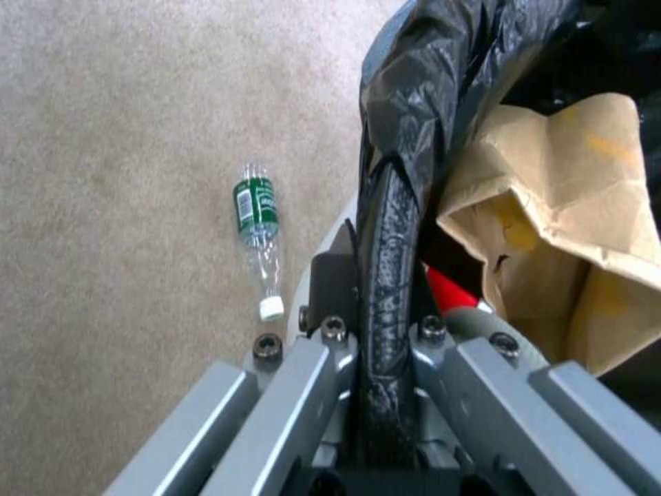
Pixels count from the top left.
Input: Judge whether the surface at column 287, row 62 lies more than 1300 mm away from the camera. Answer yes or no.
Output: No.
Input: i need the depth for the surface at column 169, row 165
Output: ~497 mm.
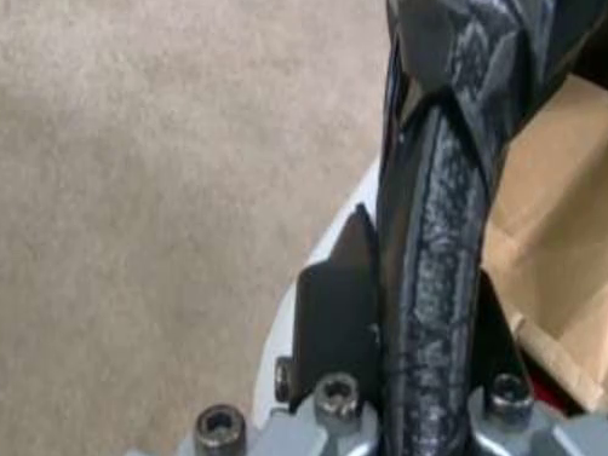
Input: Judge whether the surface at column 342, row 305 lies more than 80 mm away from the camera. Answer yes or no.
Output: Yes.
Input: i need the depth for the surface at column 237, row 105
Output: ~956 mm.
